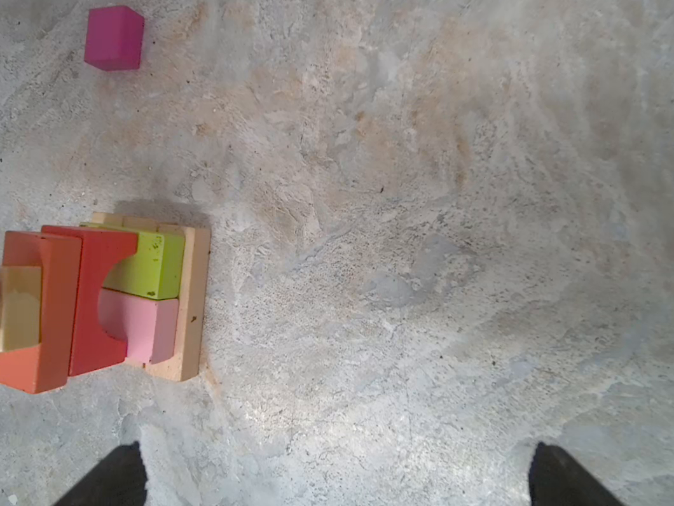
The magenta cube at 112,38 vs. the lime-green brick at 159,265: which is farther from the gripper fingertips? the magenta cube
Please indicate whether the robot's gripper is to the left or right of the orange brick at 58,317 in the image. right
In the frame, are the jaws right or left of the pink brick at 148,334? right
Compared with the pink brick at 148,334, is the magenta cube at 112,38 down or up in the picture? up
So if the arm pushes the gripper 0.2 m forward, do the fingertips end up past the pink brick at 148,334 or not? Yes or no? yes
The orange brick at 58,317 stays where it is. Does the magenta cube at 112,38 need to move up or down in the image to get there? down
